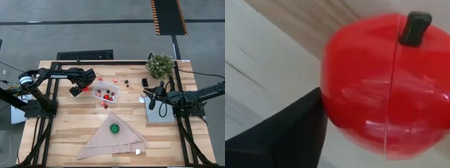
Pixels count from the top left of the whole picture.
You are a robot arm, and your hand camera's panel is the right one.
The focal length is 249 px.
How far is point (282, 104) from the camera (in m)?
0.13
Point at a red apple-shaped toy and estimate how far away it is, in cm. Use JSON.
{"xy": [394, 84], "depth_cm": 7.9}
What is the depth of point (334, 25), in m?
0.12
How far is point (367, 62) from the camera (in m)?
0.08
